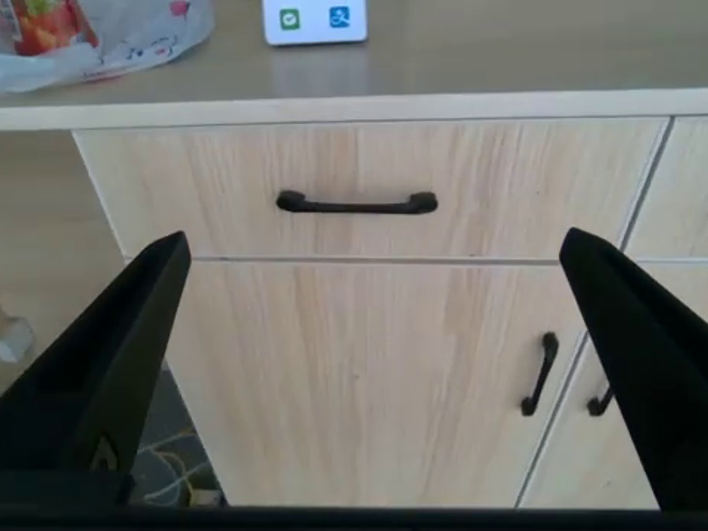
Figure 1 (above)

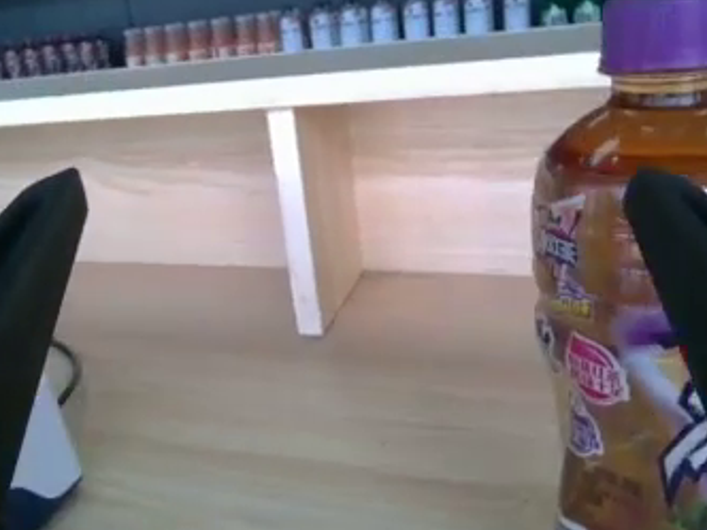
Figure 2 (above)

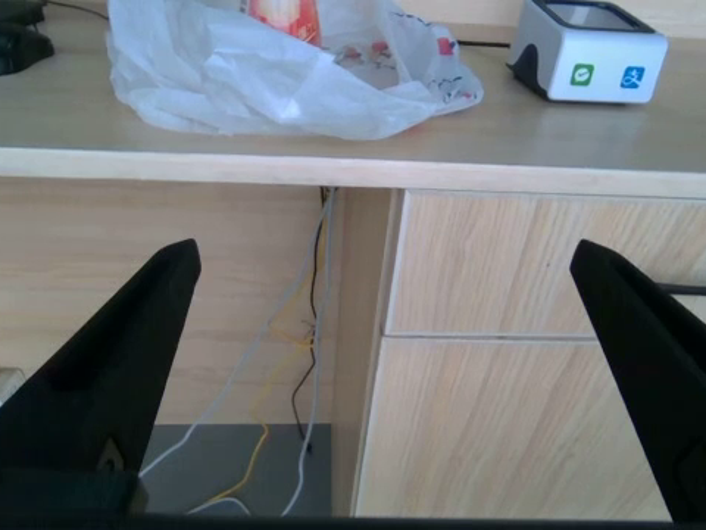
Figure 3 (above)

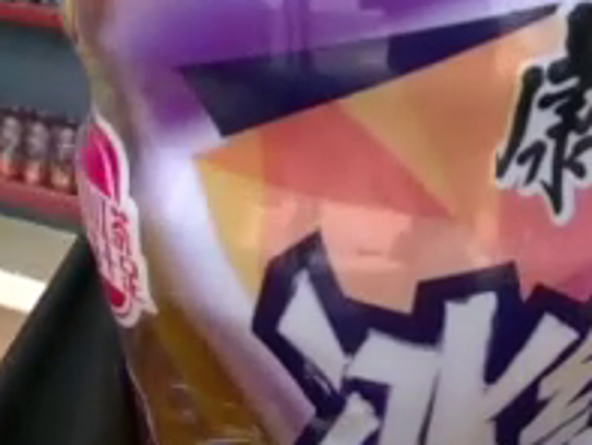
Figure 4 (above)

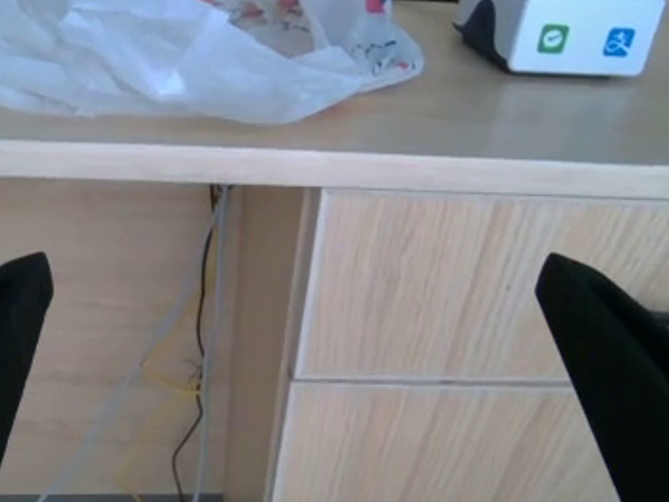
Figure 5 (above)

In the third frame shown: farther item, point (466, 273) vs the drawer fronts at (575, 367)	the drawer fronts at (575, 367)
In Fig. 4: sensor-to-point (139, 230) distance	7.8 centimetres
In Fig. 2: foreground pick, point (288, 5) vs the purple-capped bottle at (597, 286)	the purple-capped bottle at (597, 286)
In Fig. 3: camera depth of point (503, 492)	61.2 centimetres
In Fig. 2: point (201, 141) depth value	51.8 centimetres
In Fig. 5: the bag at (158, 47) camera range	25.2 centimetres
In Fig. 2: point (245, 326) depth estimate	46.2 centimetres
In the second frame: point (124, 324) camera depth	48.8 centimetres
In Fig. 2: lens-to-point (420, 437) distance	34.4 centimetres
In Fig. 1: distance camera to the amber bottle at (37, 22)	35.0 centimetres
